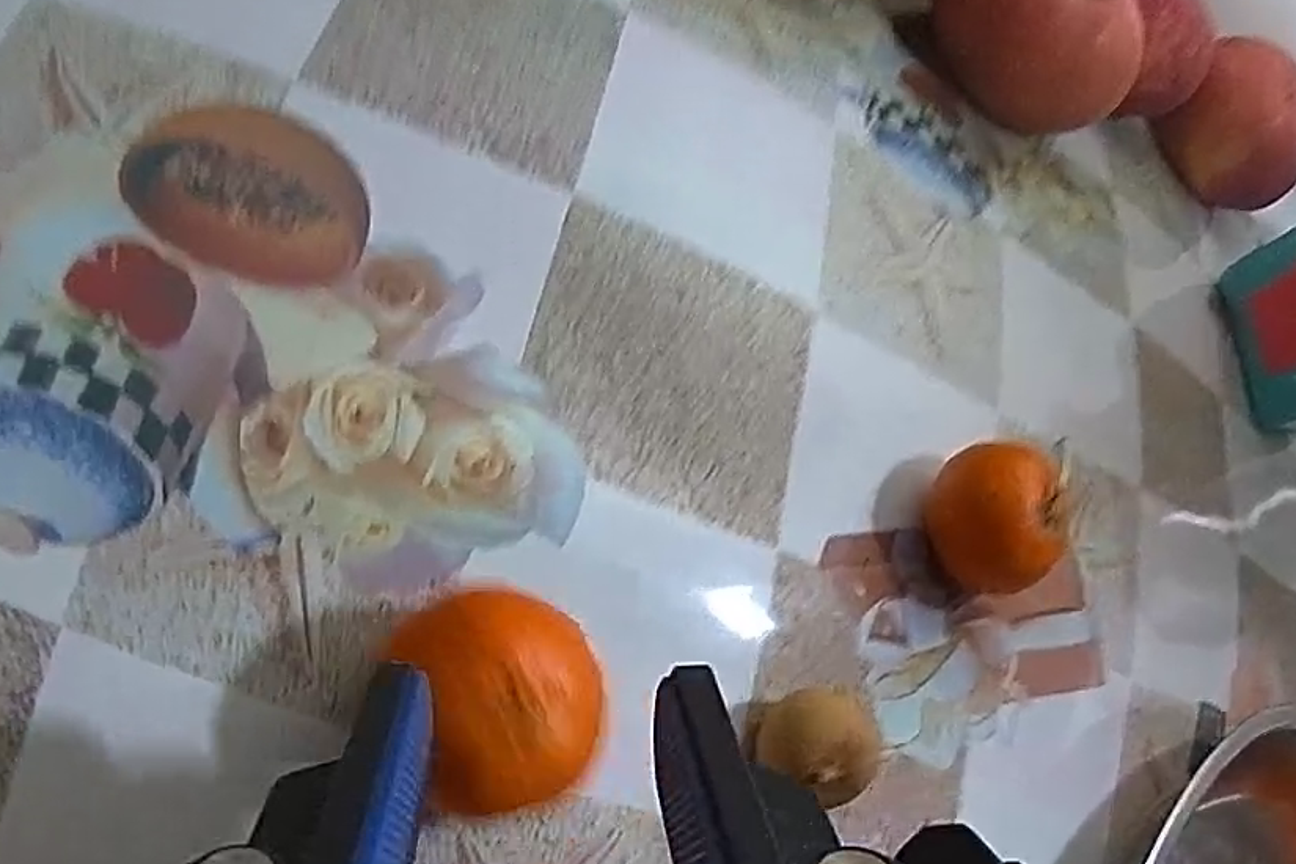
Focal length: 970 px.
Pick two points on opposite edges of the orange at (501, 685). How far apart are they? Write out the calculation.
Physical size ≈ 3.7 cm
Opposite edges: (470, 587), (540, 808)
Size in pixels = √((540 - 470)² + (808 - 587)²) = 232 px
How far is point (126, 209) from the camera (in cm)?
17.3
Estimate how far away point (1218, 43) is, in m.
0.306
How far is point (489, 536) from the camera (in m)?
0.181
